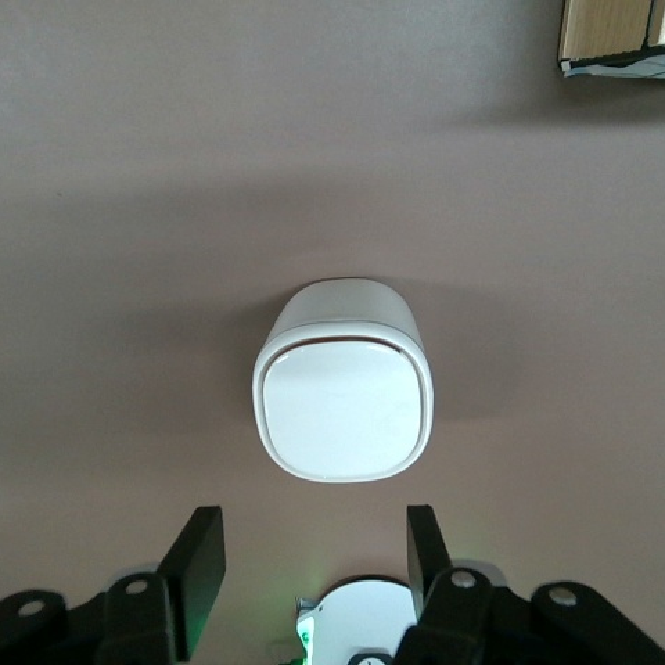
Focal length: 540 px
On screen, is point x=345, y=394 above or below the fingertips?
above
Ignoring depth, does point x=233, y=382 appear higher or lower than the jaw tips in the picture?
higher
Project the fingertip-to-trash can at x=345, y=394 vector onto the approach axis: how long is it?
9.0 inches
